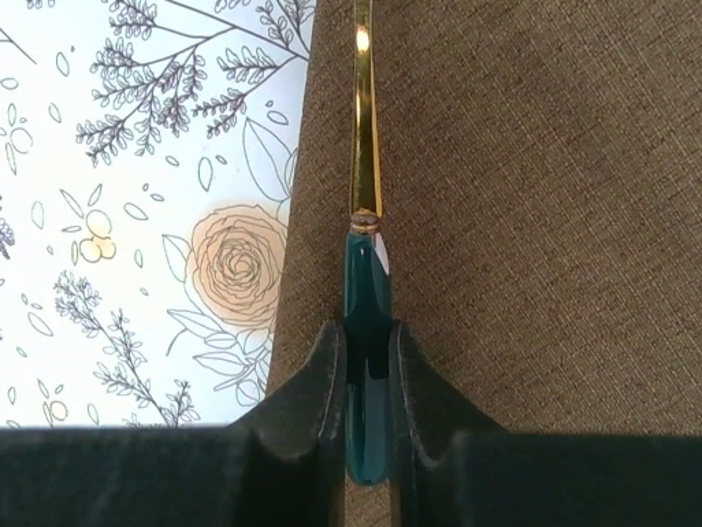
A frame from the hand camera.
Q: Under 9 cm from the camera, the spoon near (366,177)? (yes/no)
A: No
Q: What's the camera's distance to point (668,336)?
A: 14.2 cm
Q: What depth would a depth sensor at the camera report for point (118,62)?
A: 16.5 cm
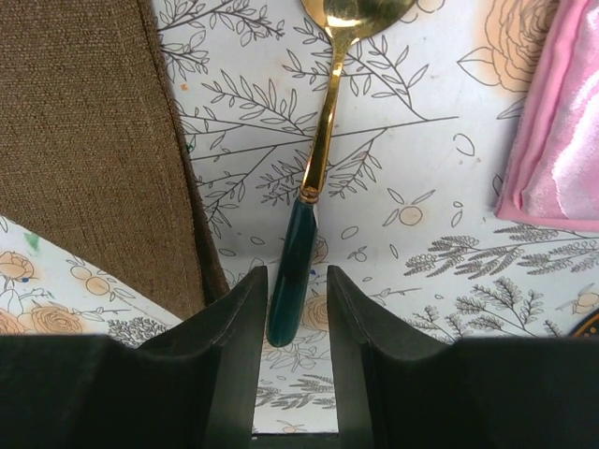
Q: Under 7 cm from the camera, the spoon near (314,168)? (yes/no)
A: No
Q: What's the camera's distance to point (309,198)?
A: 14.0 cm
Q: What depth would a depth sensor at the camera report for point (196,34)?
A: 11.6 cm
